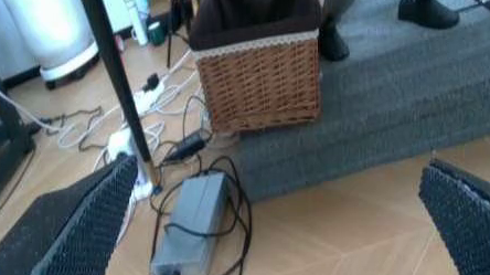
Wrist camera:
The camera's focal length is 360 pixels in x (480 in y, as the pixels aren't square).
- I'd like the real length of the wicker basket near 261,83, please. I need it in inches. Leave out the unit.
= 11.1
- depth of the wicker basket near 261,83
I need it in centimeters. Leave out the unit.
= 89.3
